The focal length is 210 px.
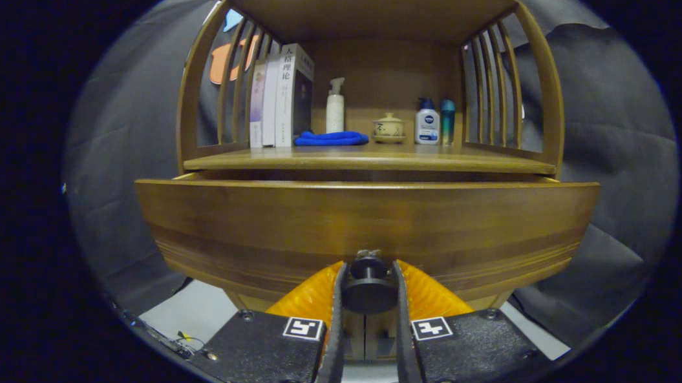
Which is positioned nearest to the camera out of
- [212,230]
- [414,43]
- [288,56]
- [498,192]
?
[498,192]

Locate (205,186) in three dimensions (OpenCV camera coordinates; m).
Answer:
(-0.115, -0.003, 0.147)

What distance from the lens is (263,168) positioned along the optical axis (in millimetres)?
220

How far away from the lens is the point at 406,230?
0.134 metres

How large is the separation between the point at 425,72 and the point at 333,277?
0.599 meters

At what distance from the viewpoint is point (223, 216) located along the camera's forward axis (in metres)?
0.152

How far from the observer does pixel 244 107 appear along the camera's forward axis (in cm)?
38.7

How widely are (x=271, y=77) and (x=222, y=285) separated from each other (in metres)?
0.433

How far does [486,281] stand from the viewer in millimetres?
138

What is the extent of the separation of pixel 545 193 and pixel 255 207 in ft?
0.784

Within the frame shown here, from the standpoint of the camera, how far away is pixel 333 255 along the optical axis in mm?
147

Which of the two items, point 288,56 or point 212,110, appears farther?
point 212,110

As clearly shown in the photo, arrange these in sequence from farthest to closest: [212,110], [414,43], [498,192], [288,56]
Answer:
[212,110] > [414,43] > [288,56] > [498,192]

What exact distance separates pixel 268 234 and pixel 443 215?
128 mm

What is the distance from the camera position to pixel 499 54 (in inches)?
9.12

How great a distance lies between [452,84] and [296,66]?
42.3 centimetres

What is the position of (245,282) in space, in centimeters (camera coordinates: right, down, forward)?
(-9.5, 10.0, 16.7)

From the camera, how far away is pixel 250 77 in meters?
0.363

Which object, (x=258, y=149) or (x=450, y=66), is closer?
(x=258, y=149)

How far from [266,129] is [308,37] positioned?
1.155ft

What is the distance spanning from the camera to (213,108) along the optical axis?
75.7cm

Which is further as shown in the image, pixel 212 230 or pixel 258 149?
pixel 258 149

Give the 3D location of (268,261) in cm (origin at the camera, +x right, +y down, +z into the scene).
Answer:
(-6.2, 6.7, 15.7)
